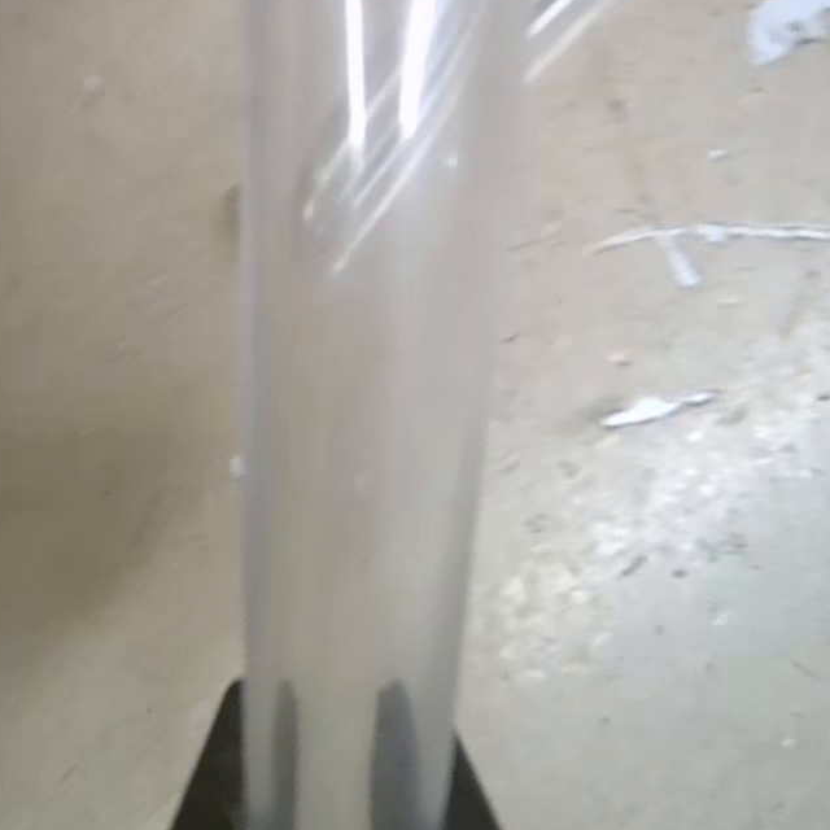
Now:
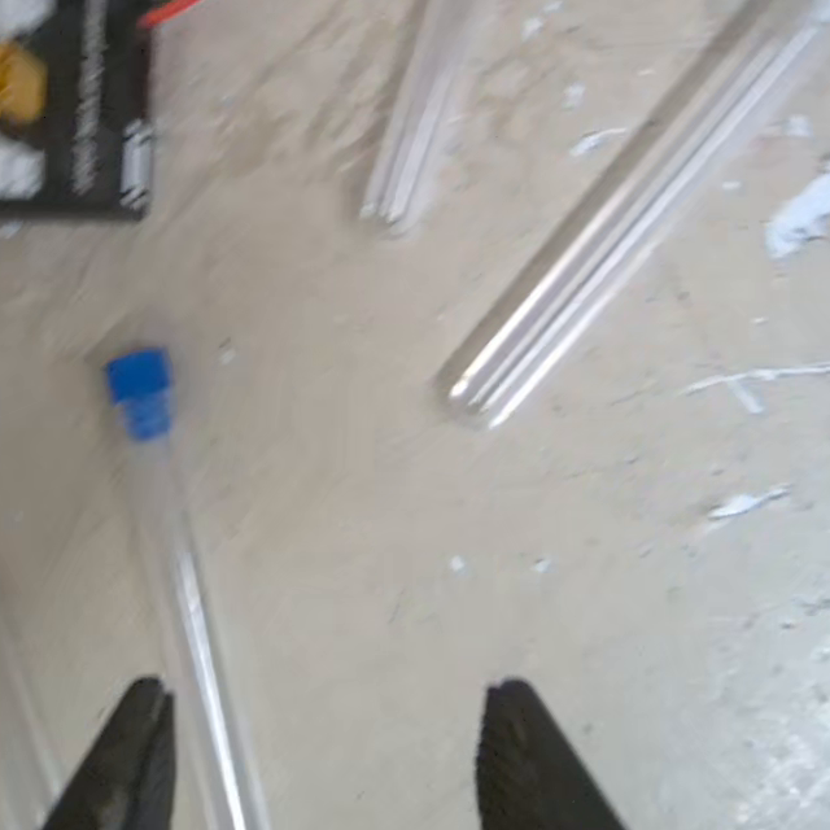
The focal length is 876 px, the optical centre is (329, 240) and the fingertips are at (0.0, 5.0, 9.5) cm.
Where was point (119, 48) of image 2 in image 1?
out of view
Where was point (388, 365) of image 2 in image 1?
[161, 163]
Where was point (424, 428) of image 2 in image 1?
[209, 267]
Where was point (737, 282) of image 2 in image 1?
[696, 94]
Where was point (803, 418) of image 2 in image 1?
[751, 298]
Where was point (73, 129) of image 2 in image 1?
out of view
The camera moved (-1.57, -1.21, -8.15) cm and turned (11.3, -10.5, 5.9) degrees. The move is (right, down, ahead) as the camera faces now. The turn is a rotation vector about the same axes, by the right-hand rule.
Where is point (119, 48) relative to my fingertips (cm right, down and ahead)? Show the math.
Same point in image 1: out of view, so can't triangulate
Depth by eye ≈ 23.2 cm
Right of the camera ≈ -5.5 cm
Down from the camera ≈ -4.8 cm
Offset = (right, down, depth) - fingertips = (-5.5, -4.8, 23.2) - (0.0, 5.0, 9.5) = (-5.5, -9.8, 13.7) cm
Would the fingertips close on that exact spot? no
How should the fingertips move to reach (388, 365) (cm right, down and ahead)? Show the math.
Same point in image 1: (161, 163)
Lens distortion: small
Without the rotation = (161, 163) rotated by (-11.3, 10.5, -5.9) degrees = (325, 346)
Parallax in x = 325 - 388 = -63 px
Pixels from centre = 325 - 329 = -4 px
Depth = (focal length × move right - pixels from centre × move ahead) / parallax = (876 × (-1.57) - (-4) × (-8.15)) / (-63) = (-1375.32 - 32.6) / (-63) = -1407.92 / (-63) = 22.3 cm
Right of the camera ≈ 1.5 cm
Down from the camera ≈ 3.0 cm
Offset = (right, down, depth) - fingertips = (1.5, 3.0, 22.3) - (0.0, 5.0, 9.5) = (1.5, -2.0, 12.8) cm
Would the fingertips close on that exact spot? no
